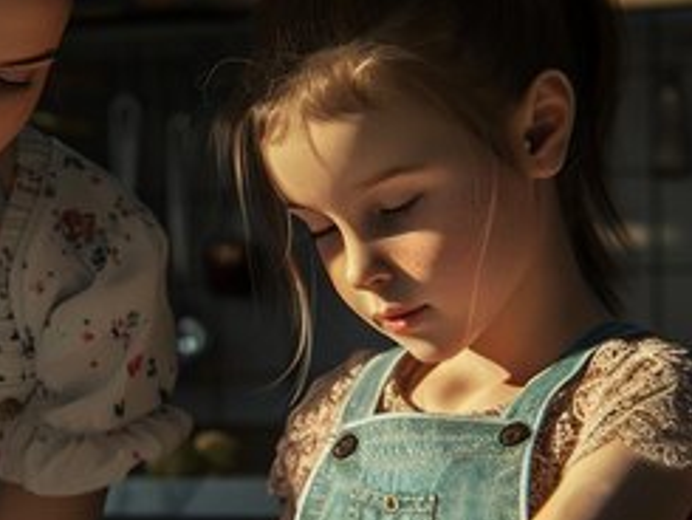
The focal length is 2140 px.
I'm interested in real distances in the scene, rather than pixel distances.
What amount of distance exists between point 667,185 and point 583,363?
1894mm

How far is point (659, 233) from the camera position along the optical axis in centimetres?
312

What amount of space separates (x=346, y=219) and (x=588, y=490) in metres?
0.20

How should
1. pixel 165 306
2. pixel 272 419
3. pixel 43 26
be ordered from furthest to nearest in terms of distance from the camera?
1. pixel 272 419
2. pixel 165 306
3. pixel 43 26

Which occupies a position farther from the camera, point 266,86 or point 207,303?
point 207,303

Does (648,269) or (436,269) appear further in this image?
(648,269)

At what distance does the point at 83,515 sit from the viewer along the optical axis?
4.43ft

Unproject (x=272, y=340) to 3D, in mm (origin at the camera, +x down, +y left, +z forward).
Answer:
(119, 109, 3186)

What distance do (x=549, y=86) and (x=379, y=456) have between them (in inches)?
9.8

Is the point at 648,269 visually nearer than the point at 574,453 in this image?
No

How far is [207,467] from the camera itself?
2.71 m

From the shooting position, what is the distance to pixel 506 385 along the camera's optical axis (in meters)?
1.31

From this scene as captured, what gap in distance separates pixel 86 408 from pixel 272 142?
23 centimetres

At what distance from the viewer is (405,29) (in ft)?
4.08

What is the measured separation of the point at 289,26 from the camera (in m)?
1.28

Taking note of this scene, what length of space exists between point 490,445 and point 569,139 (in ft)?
0.61

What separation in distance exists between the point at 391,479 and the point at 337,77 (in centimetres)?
25

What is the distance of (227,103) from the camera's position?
132cm

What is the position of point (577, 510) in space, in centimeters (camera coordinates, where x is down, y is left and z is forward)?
(13, -12, 109)

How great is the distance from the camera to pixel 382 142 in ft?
3.92

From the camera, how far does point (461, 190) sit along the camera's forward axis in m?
1.21

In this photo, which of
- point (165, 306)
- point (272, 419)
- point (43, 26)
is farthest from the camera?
point (272, 419)

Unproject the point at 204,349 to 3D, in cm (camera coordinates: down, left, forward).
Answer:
(13, 21, 317)
